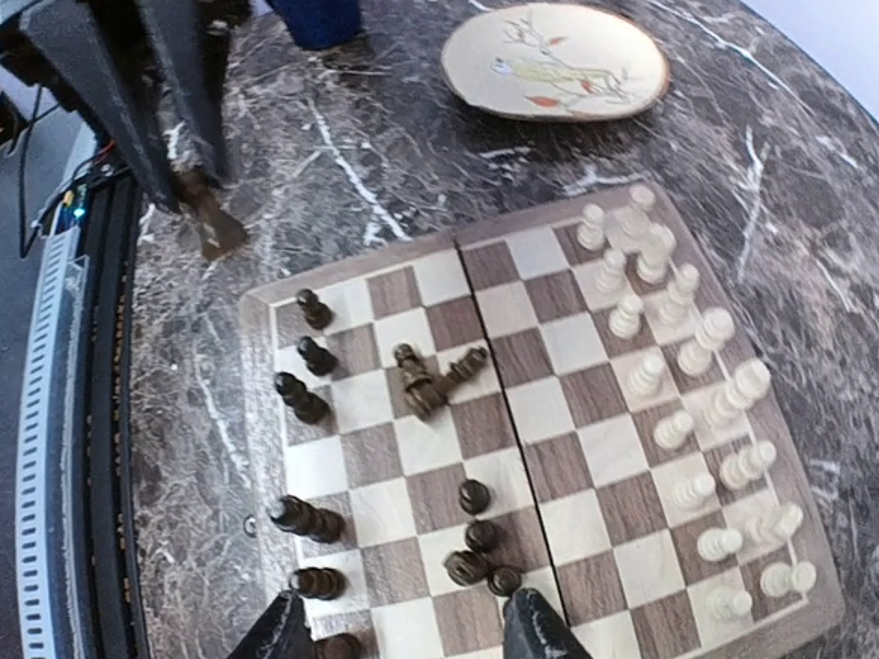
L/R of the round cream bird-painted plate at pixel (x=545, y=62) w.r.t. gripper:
right
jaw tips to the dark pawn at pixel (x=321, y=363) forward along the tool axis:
188 mm
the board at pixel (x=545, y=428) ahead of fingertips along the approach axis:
146 mm
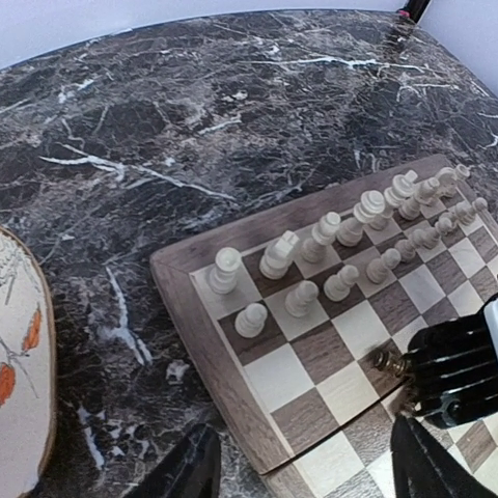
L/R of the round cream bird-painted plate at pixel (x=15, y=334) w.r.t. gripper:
left
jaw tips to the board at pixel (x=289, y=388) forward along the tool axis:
79 mm
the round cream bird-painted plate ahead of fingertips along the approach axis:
68 mm
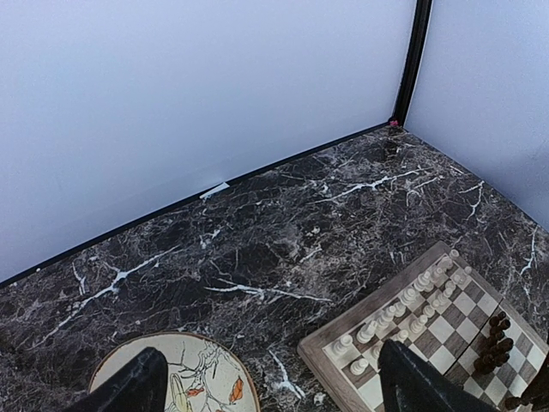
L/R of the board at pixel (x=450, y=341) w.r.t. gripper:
right
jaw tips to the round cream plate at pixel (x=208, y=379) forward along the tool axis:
121 mm
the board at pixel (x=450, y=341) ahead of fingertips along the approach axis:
139 mm
